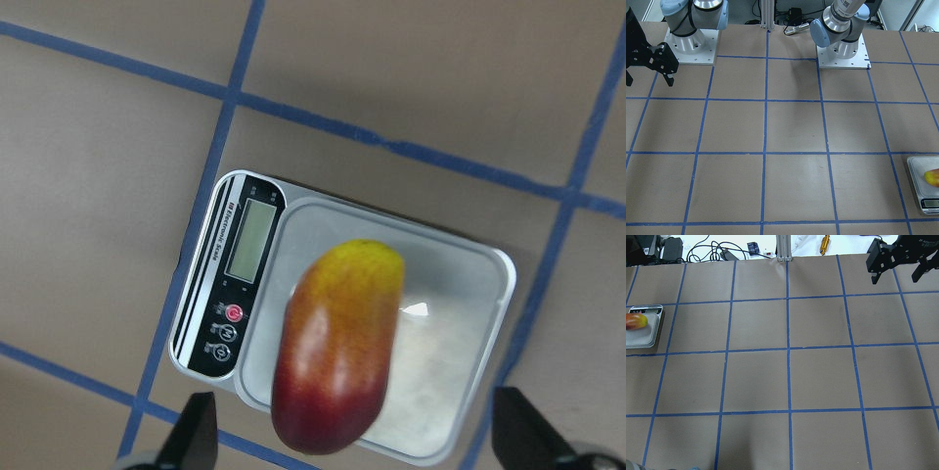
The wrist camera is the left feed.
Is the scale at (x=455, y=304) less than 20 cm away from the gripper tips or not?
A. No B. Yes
B.
